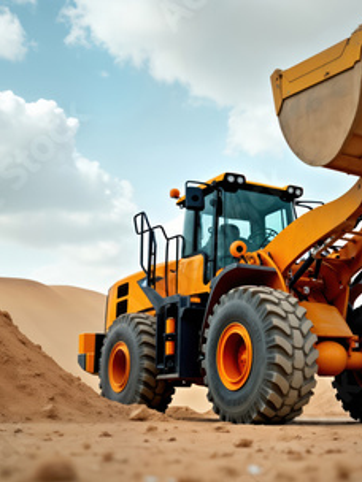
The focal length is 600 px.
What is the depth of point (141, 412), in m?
7.113
